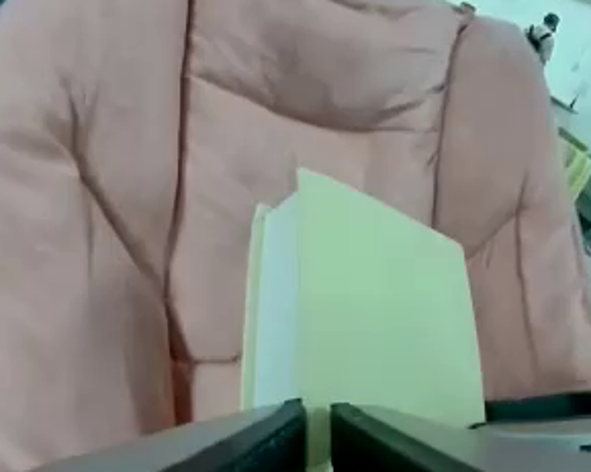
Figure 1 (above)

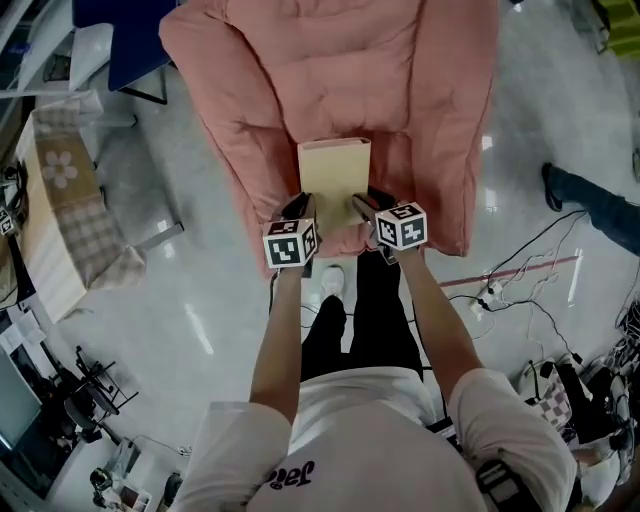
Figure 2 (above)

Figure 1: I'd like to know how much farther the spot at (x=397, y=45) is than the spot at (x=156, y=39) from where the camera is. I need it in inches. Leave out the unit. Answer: 4.1
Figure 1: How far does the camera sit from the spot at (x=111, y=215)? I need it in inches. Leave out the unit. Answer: 8.7
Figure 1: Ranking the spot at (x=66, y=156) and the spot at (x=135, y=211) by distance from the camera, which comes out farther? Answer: spot at (x=135, y=211)
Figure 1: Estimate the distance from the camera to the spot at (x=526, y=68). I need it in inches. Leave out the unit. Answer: 14.0
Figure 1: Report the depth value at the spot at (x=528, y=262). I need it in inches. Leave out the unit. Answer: 12.5
